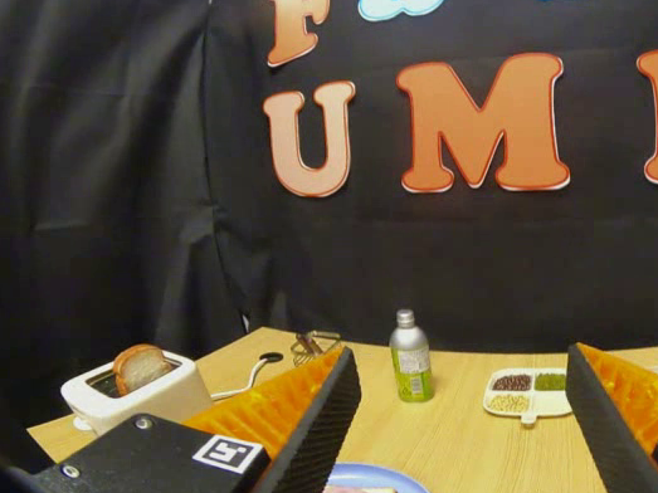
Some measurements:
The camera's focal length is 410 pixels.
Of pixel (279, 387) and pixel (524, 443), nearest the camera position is pixel (279, 387).
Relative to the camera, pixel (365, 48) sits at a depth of 36.4 in.
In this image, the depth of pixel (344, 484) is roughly 17.8 in.
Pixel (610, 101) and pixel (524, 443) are 28.9 in apart.
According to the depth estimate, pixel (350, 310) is 43.9 in from the camera.
